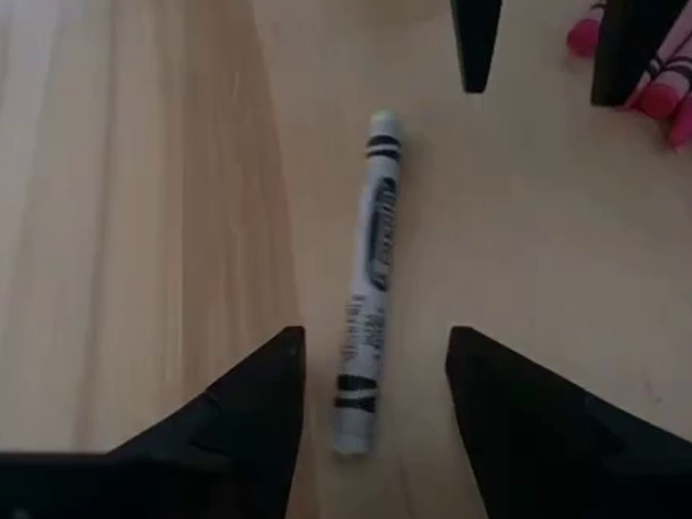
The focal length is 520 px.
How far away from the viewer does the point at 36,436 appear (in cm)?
10.6

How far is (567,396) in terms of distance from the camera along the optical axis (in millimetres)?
74

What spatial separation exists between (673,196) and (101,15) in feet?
0.560

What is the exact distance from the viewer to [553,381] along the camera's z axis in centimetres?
8.0

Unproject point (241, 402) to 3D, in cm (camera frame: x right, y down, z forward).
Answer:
(-1.4, 1.9, 7.0)

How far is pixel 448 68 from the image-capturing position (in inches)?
5.52

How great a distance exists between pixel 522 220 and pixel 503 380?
4.8cm

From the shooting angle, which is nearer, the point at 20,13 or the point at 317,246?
the point at 317,246

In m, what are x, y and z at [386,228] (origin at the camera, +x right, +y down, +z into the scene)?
(0.009, -0.007, 0.116)

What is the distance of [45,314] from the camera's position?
119mm

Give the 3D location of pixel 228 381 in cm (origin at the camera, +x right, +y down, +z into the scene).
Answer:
(-1.7, 1.8, 7.6)

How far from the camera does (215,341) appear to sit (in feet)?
0.368

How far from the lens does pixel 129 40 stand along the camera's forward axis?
15.7cm

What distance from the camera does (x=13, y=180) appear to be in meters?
0.137

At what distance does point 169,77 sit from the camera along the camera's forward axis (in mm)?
149

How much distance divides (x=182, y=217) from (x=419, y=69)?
0.074 meters

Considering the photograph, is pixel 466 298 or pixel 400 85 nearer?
pixel 466 298

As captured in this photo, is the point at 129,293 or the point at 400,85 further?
the point at 400,85

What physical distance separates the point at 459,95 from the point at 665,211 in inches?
2.20

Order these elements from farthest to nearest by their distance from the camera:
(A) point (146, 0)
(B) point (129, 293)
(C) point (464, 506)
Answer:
(A) point (146, 0) → (B) point (129, 293) → (C) point (464, 506)

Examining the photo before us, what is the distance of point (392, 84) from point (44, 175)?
0.096m

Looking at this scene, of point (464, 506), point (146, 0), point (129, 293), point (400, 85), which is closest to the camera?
point (464, 506)

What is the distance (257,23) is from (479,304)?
4.20 inches
